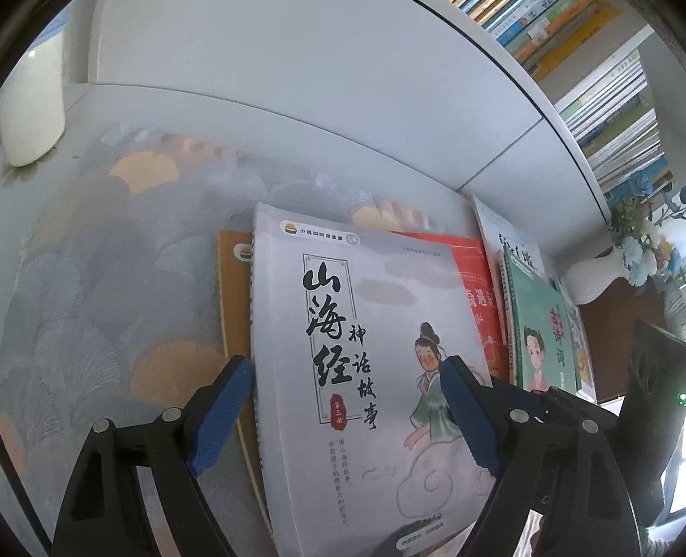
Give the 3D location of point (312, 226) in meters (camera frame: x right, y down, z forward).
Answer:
(-0.020, -0.033, 0.175)

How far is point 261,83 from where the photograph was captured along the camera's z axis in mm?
200

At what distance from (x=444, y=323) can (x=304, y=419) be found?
0.125 meters

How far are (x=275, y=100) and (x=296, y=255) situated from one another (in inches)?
6.83

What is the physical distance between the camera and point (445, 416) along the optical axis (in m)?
0.159

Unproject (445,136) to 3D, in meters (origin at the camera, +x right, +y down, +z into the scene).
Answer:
(0.114, -0.160, 0.266)

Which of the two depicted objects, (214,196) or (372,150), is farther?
(372,150)

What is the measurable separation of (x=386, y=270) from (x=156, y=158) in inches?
7.34

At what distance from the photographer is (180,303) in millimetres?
122

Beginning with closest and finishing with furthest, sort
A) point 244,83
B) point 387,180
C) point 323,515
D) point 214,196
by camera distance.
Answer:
point 323,515 → point 214,196 → point 244,83 → point 387,180

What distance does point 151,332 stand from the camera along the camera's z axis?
10.8 cm

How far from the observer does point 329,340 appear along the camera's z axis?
147mm

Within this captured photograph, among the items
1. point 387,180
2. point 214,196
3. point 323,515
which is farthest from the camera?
point 387,180

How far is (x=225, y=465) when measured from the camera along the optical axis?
9.7 cm

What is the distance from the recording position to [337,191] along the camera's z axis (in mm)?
222

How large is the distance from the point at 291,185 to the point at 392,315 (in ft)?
0.395

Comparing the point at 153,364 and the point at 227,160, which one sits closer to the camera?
the point at 153,364

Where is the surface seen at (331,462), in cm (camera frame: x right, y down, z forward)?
(-0.6, 9.2, 11.6)

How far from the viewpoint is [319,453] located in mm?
116

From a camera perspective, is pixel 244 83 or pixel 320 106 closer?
pixel 244 83

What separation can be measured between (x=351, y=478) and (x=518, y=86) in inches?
14.27

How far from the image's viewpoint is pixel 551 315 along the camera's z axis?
288 millimetres

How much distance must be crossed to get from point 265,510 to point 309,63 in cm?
31.4
